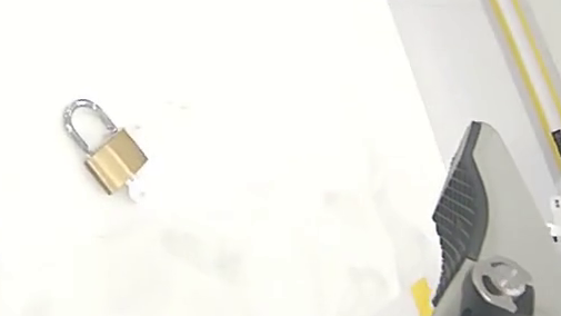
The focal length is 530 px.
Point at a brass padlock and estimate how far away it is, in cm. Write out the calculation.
Location: (117, 157)
Edge pixels: (70, 103), (131, 179)
Span in pixels = √((131 − 70)² + (179 − 103)²) = 97 px
Real span ≈ 7.8 cm
Depth = focal length × real span / span in pixels = 530 × 7.8 / 97 = 42.6 cm
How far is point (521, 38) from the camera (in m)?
2.909
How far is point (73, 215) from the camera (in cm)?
40.1
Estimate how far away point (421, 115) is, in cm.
76.9
